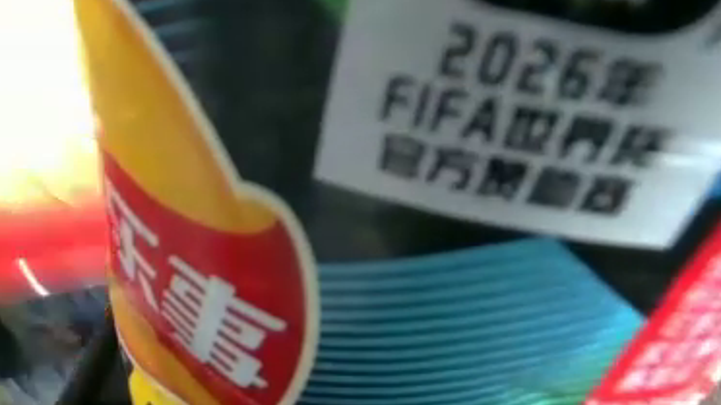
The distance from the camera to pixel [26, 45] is 22.6 cm.
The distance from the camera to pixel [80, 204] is 29.3 cm.
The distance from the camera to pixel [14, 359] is 54.2 cm.
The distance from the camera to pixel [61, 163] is 27.1 cm.
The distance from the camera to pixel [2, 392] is 52.2 cm.
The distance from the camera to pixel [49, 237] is 29.4 cm.
